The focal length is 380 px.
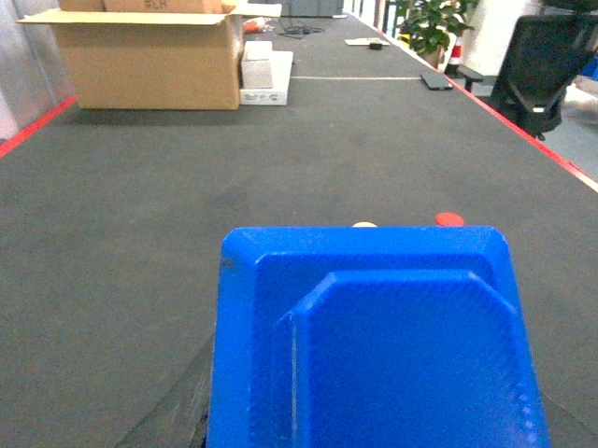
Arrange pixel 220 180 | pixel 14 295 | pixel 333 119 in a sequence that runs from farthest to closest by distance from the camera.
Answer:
pixel 333 119, pixel 220 180, pixel 14 295

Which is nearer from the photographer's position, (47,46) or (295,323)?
(295,323)

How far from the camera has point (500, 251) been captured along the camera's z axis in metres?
0.065

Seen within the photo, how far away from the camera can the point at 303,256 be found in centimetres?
6.2

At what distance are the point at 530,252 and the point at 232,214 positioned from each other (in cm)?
50.4

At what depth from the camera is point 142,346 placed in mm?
444

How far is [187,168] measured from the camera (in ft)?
2.686

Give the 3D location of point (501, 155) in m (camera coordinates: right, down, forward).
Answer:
(0.469, -0.191, 0.912)

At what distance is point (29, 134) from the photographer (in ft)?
3.096

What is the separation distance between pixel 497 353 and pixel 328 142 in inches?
36.31

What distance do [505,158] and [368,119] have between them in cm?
38.0

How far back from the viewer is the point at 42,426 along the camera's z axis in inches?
14.38

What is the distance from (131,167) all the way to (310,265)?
0.862m

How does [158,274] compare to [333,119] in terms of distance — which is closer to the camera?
[158,274]

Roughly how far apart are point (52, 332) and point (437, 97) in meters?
1.227

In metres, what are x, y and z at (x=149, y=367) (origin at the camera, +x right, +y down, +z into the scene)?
(-0.176, 0.150, 0.421)

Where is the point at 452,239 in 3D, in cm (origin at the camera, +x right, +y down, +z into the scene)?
(2.5, 0.1, 6.6)

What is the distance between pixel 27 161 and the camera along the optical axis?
83.5cm

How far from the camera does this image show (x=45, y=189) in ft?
2.425

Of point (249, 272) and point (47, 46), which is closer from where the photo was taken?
point (249, 272)

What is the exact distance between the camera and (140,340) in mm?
451

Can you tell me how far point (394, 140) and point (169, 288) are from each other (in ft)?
2.234

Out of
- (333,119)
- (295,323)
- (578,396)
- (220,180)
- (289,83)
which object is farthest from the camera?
(289,83)
